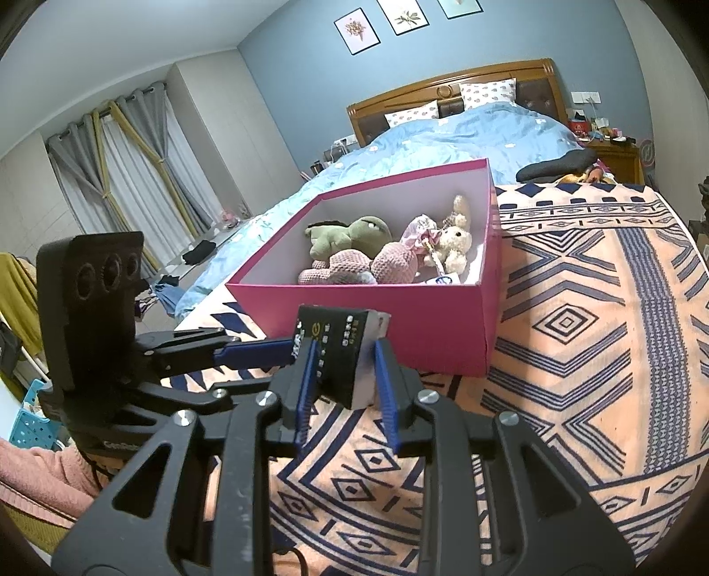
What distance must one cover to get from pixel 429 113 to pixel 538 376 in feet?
6.33

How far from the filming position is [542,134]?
890 mm

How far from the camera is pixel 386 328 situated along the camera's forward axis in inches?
4.84

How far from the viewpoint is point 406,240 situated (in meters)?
0.35

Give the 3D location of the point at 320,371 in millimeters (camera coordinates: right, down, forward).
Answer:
(-11, 43, 122)

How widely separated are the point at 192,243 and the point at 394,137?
6.541 ft

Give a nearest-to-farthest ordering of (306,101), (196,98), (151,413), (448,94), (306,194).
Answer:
(151,413) < (306,194) < (448,94) < (196,98) < (306,101)

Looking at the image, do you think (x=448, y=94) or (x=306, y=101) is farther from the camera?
(x=306, y=101)

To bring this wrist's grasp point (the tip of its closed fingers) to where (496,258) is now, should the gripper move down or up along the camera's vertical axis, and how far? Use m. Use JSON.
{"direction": "up", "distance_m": 0.054}

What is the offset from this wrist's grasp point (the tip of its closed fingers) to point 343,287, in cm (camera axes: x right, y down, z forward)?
(-0.1, -3.0, 6.7)

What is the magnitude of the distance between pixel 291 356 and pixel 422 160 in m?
1.04

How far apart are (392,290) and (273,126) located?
9.676 feet

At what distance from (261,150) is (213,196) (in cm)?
66.3

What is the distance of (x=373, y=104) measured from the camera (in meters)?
1.89

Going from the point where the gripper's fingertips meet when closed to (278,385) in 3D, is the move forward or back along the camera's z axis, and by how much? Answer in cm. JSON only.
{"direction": "back", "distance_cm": 4.3}

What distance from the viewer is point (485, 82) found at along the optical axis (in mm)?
1297

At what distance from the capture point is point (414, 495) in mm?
142

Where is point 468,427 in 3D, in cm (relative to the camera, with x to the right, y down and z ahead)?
(3.6, 4.2, 6.3)

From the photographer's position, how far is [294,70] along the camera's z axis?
79.33 inches

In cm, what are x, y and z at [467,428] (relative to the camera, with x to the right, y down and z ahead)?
(3.4, 4.2, 6.2)

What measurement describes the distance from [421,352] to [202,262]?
7.239 ft

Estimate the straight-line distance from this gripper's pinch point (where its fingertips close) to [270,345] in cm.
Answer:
5.4

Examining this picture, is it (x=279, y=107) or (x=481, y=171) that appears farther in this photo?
(x=279, y=107)

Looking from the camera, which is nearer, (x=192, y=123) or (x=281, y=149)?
(x=192, y=123)

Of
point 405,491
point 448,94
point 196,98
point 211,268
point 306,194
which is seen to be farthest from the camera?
point 196,98

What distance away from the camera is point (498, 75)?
121.8 cm

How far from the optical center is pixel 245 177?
2.32m
